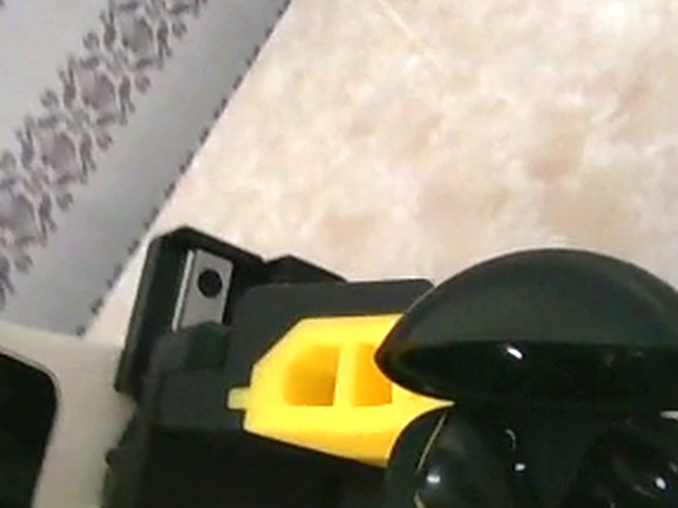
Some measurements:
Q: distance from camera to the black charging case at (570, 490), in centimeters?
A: 11.9 cm.
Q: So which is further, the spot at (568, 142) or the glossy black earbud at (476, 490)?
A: The spot at (568, 142).
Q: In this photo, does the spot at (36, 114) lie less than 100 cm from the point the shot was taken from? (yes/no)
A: Yes.
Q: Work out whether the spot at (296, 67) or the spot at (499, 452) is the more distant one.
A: The spot at (296, 67).
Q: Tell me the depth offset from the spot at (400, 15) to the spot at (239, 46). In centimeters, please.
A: 17.4 cm.
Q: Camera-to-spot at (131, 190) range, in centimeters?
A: 82.5 cm.
